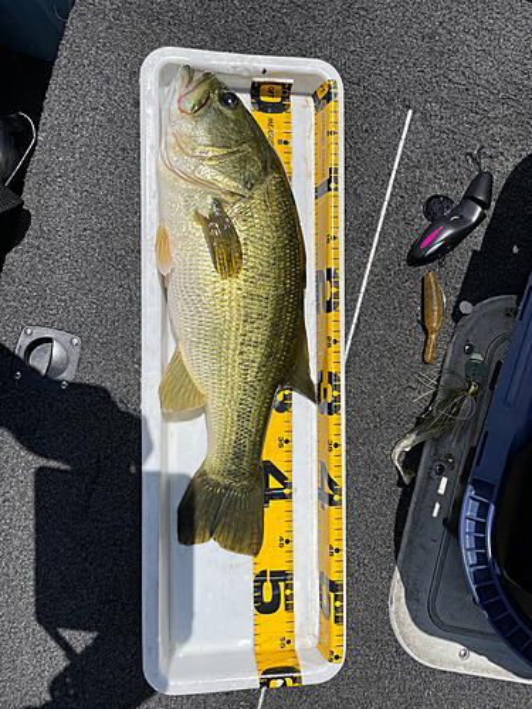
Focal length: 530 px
* **width (the largemouth bass):** 12 cm
* **approx. length of the black topwater lure at [453, 220]:** 14 cm
* **Distance (the largemouth bass at [229, 301], the black topwater lure at [453, 220]):** 30 cm
* **the largemouth bass overall length:** 42 cm
